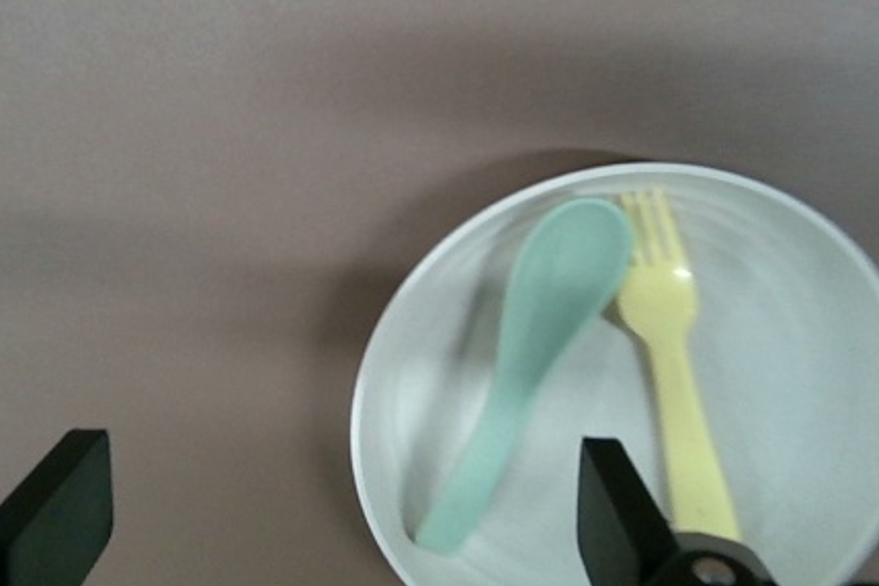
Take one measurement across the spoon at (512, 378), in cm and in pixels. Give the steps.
Physical span ≈ 14.7 cm
Edges: (428, 547), (602, 201)
Span in the image = √((602 - 428)² + (547 - 201)²) = 387 px
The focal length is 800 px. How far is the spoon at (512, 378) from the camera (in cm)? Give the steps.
Distance from the camera = focal length × physical span / span in the image = 800 × 14.7 / 387 = 30.4 cm
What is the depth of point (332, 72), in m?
0.281
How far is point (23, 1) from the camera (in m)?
0.274
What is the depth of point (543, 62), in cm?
28.2
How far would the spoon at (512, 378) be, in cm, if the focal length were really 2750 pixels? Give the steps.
Distance from the camera = focal length × physical span / span in the image = 2750 × 14.7 / 387 = 104.5 cm
